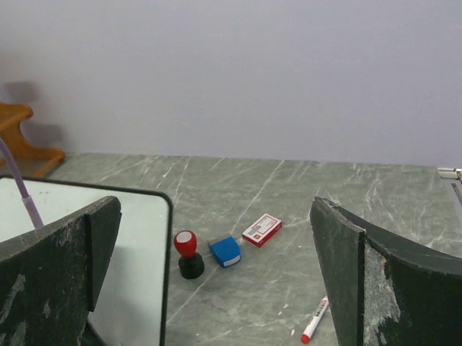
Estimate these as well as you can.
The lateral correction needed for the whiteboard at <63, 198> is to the left.
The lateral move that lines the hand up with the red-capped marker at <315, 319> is 123 mm right.
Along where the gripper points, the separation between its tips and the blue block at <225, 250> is 158 mm.
